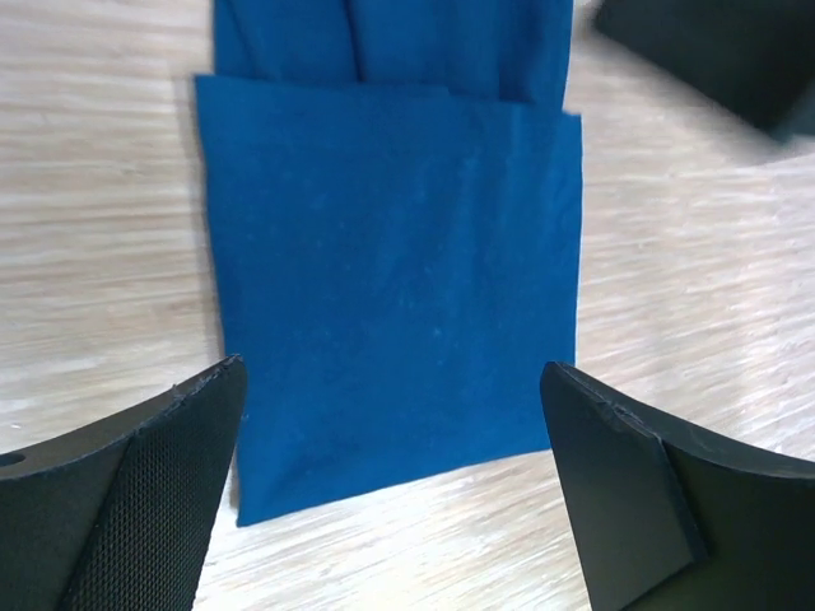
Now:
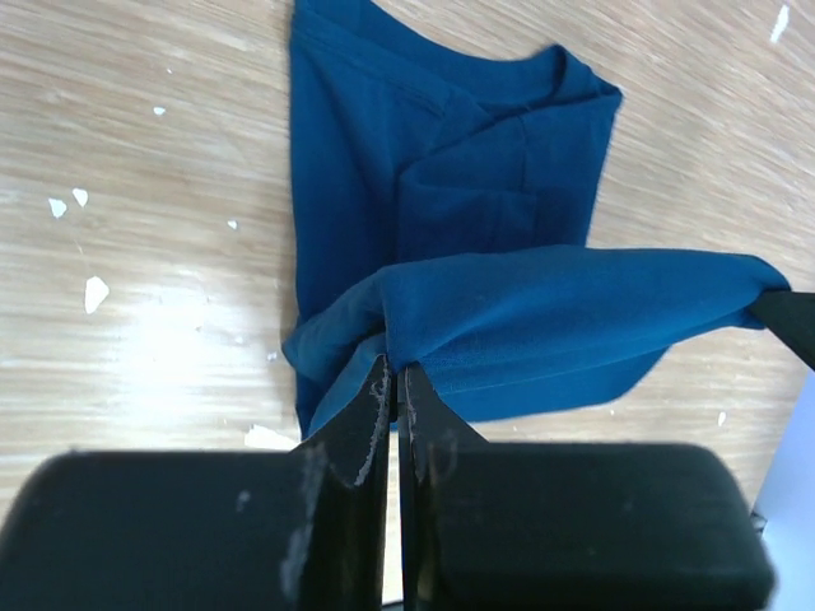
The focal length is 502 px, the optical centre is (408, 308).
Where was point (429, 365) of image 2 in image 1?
moved
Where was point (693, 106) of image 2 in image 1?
[626, 173]
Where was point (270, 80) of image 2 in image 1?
[134, 381]
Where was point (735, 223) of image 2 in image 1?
[718, 261]
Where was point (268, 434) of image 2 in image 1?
out of view
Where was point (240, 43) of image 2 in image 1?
[85, 363]
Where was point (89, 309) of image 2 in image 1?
out of view
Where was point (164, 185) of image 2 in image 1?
hidden
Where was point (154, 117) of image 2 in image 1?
hidden
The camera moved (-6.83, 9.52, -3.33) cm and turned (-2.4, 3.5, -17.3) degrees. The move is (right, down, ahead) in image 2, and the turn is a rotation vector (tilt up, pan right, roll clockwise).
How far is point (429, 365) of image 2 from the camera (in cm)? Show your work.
In image 1: it moved, so can't triangulate
Estimated depth ~ 16.0 cm
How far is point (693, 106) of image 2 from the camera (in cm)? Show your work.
In image 1: (626, 173)
Lens distortion: small
Without the rotation = (626, 173) rotated by (2.4, -3.5, 17.3) degrees = (625, 220)
Disparity in y = 220 - 106 = 114 px
Pixels from centre = 220 - 308 = -88 px
Depth = (focal length * move down - pixels from centre * move ahead) / disparity = (502 * 9.52 - (-88) * (-3.33)) / 114 = (4779.04 - 293.04) / 114 = 4486 / 114 = 39.4 cm
